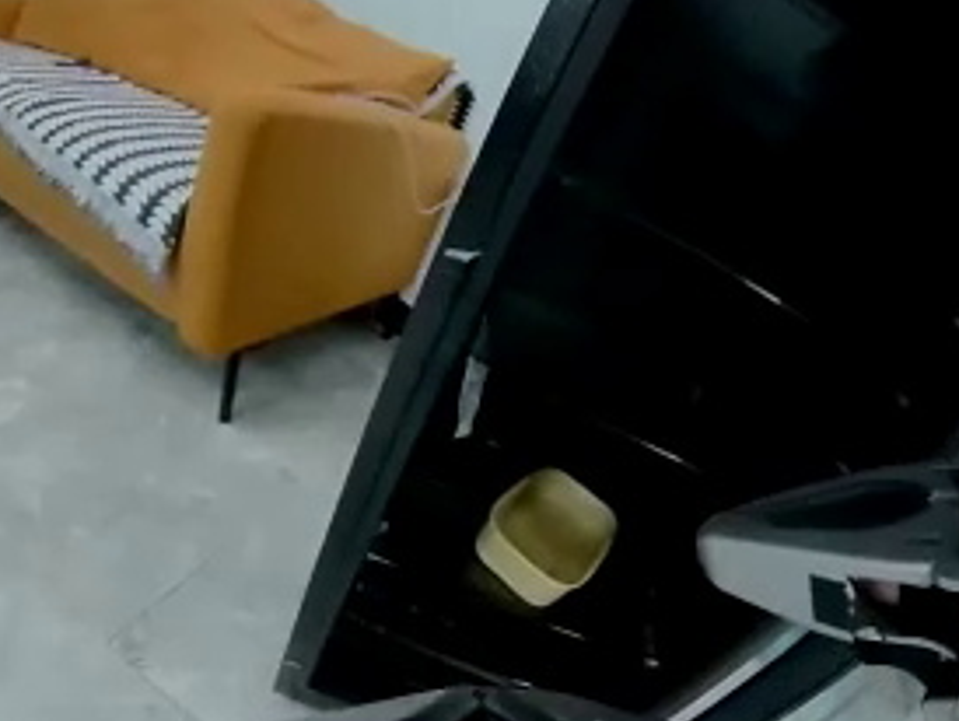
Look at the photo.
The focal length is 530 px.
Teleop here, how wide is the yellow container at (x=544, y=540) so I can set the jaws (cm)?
roughly 12.0 cm
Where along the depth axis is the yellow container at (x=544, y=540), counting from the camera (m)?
roughly 0.542 m
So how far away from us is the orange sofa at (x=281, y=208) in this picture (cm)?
roughly 67.2 cm
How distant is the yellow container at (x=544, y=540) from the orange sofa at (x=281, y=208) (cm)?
roughly 55.7 cm
